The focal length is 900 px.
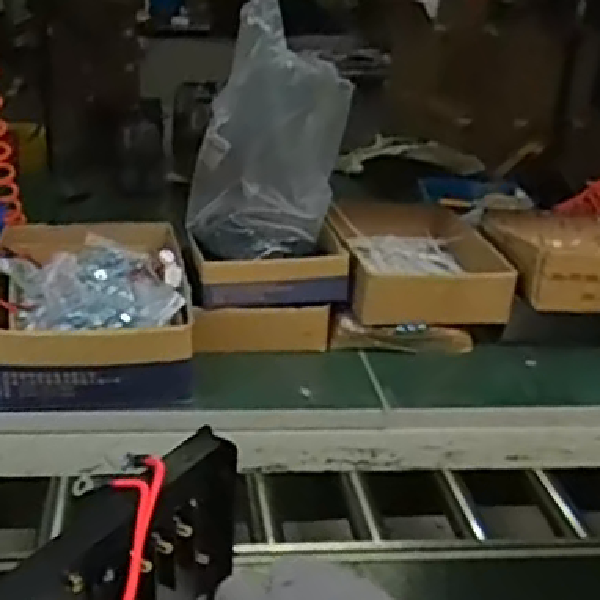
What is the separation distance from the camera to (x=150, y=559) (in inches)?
19.00

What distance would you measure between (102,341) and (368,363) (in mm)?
246

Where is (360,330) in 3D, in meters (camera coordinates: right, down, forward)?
(0.054, 0.028, 0.818)

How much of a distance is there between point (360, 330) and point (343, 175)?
2.176 meters

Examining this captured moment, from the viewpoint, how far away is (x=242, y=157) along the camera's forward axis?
2.859 ft

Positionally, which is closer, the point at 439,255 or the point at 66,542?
the point at 66,542

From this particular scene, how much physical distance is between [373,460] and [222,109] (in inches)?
14.50

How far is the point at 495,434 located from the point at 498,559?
1.677 ft

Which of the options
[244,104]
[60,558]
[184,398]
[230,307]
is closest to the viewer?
[60,558]

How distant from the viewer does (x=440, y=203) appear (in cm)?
250.1

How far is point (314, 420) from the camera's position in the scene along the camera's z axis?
73.3 cm

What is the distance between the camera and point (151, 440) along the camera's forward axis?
0.711 metres

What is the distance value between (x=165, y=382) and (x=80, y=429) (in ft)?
0.265

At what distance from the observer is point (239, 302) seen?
789mm

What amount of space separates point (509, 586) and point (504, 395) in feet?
1.734

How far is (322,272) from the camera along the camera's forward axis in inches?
31.34

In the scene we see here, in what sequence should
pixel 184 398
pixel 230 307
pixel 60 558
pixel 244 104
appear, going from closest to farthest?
pixel 60 558
pixel 184 398
pixel 230 307
pixel 244 104

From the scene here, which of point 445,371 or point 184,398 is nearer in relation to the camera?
point 184,398

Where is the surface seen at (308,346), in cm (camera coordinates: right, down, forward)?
(0.8, 4.2, 81.8)

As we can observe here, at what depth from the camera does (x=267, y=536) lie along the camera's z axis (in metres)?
1.255

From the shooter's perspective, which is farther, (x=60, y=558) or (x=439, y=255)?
(x=439, y=255)

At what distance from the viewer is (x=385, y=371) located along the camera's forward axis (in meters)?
0.816

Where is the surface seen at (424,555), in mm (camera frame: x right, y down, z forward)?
(167, 341, 1196)
